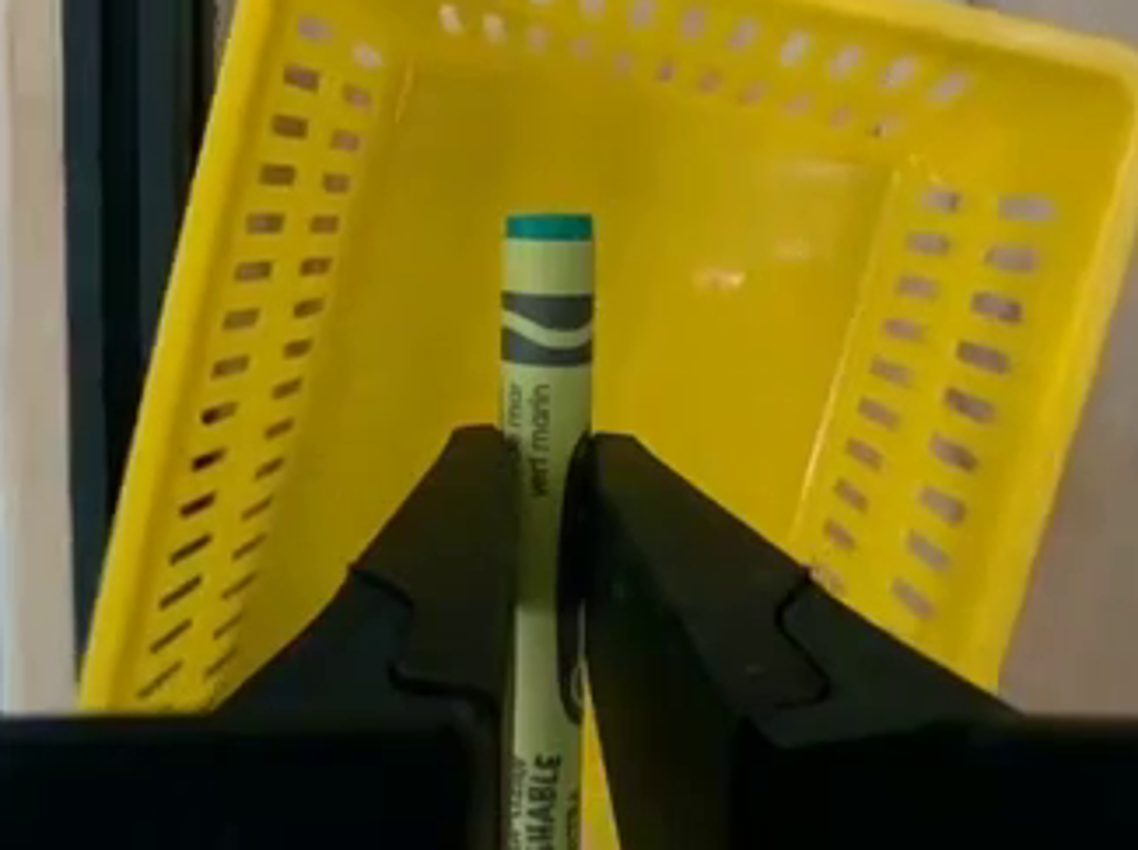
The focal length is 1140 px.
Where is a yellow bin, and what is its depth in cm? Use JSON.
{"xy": [852, 155], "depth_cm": 18.6}
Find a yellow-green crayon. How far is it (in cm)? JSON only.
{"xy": [551, 239], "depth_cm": 9.8}
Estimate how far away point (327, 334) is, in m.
0.194
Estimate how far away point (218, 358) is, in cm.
15.7
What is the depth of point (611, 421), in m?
0.196
